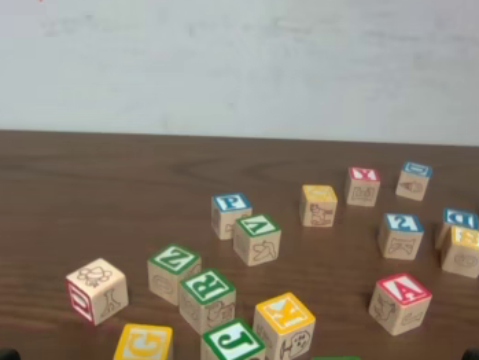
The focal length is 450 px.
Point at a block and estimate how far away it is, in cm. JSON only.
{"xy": [283, 326], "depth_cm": 28.4}
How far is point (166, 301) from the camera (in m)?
0.339
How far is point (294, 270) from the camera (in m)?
0.379
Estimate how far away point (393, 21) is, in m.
0.545
